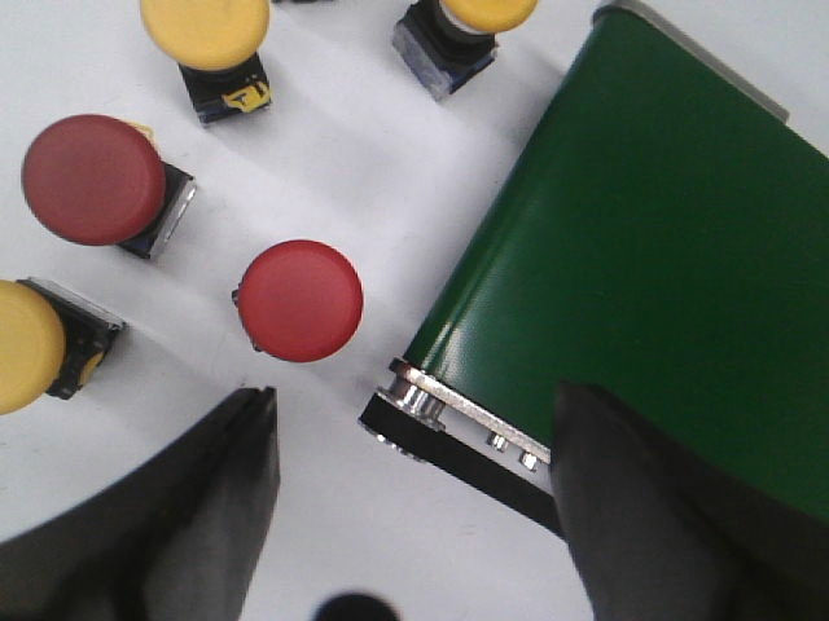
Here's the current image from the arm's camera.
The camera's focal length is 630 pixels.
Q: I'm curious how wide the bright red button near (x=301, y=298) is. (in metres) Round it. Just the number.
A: 0.04
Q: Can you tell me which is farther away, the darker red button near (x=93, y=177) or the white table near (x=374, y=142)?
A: white table
